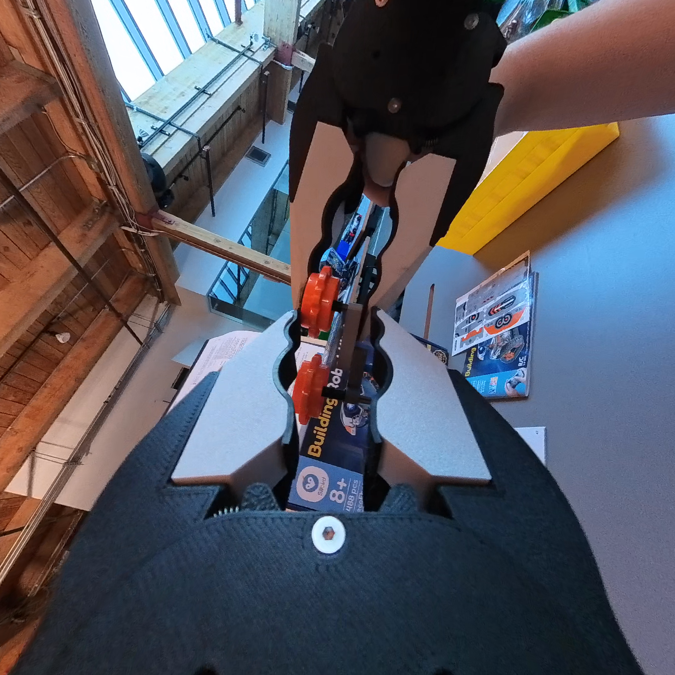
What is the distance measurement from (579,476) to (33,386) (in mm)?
4712

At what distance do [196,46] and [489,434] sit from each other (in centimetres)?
703.5

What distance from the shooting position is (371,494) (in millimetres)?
384

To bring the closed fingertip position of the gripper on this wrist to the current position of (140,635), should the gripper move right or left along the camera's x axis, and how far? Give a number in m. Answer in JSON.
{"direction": "left", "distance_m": 0.027}

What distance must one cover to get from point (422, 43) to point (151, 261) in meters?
4.537

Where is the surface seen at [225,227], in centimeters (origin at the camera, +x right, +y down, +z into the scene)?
(-196.4, -193.3, 496.7)

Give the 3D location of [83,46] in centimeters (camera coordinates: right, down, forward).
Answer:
(-164.6, -188.6, 183.8)

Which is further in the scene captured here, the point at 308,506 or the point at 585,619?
the point at 308,506

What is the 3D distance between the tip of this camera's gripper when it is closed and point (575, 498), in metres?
0.292

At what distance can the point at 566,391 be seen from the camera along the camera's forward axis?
302 mm

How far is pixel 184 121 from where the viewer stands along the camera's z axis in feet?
12.665

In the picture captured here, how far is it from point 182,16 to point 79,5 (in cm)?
393.3

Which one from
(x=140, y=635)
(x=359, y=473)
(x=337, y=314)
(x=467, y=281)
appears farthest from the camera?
(x=467, y=281)

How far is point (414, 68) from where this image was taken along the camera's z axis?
0.416ft

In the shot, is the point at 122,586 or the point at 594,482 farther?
the point at 594,482

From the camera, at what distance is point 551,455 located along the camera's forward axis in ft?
0.962

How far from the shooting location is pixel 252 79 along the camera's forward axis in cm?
476.7

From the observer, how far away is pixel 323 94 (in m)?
0.138

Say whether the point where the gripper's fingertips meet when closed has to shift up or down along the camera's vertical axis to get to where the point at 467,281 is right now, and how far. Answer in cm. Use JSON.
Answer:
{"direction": "up", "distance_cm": 10.0}

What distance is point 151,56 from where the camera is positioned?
12.963 ft

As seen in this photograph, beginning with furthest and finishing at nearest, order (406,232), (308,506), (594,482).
(308,506) > (594,482) > (406,232)

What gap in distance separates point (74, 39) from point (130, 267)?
2.781 m

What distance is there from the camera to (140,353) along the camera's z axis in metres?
4.108

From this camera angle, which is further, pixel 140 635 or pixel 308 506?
pixel 308 506

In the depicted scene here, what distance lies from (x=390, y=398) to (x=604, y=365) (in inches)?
12.37

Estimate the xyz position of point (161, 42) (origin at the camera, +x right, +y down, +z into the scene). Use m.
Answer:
(-2.578, -4.318, 4.148)

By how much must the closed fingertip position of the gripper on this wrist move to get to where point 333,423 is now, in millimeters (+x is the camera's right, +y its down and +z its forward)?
(-5, 144, 272)
